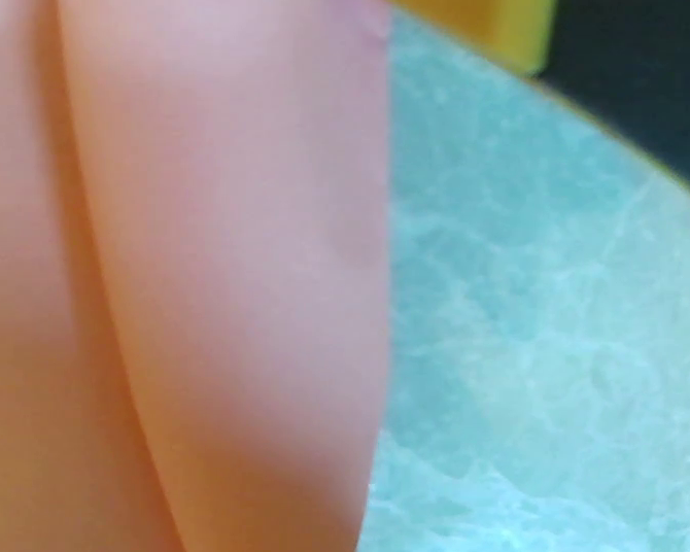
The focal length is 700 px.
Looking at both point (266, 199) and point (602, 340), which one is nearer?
point (266, 199)

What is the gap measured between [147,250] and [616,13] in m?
0.055

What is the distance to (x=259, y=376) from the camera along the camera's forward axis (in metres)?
0.086

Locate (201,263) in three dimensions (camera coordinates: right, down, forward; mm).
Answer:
(-17, -1, 79)

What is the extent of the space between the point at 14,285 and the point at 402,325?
0.175 feet

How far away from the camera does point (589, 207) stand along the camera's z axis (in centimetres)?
11.6

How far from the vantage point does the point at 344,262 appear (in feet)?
0.298

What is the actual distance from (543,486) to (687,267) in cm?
5.7

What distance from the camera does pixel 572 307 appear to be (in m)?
0.117

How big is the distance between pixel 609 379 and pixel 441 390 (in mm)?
42

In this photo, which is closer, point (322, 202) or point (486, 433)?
point (322, 202)

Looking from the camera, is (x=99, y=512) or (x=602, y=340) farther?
(x=602, y=340)

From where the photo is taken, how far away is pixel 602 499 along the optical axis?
5.15 inches

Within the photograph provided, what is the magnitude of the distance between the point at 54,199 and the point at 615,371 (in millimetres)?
104

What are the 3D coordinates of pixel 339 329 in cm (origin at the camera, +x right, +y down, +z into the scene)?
(-0.1, 0.7, 9.2)

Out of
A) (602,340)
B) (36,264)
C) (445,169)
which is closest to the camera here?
(36,264)

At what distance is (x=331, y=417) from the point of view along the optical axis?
93mm

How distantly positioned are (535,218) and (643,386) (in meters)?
0.049

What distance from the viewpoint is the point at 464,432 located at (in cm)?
10.8

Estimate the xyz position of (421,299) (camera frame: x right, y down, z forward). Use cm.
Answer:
(1.1, 0.3, 10.0)

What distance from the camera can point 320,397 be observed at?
0.092m

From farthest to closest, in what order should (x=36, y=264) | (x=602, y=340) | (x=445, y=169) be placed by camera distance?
(x=602, y=340), (x=445, y=169), (x=36, y=264)

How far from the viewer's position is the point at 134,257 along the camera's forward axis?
0.250 feet
